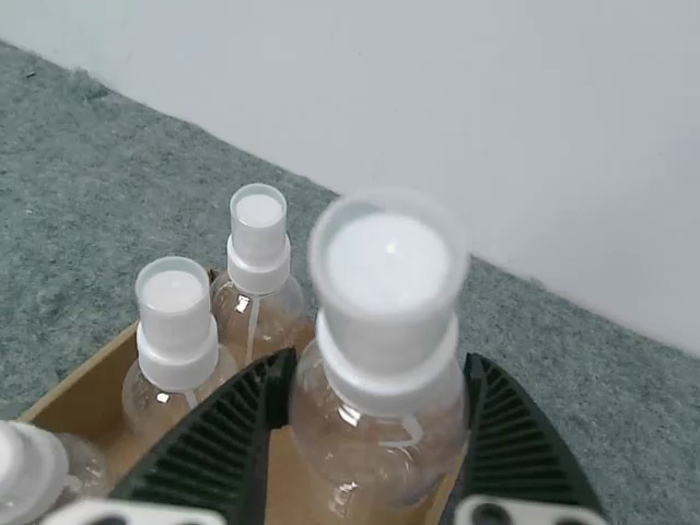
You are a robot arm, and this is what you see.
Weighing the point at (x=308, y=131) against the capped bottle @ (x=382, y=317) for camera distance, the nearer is the capped bottle @ (x=382, y=317).
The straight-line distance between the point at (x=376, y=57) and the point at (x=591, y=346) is 0.240 m.
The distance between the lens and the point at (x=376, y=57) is 0.311 m.
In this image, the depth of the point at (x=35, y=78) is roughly 0.414 m.
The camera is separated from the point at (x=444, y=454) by 0.110 m.
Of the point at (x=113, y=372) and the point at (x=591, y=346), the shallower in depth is the point at (x=113, y=372).
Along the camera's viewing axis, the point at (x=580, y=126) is 0.289 m out.
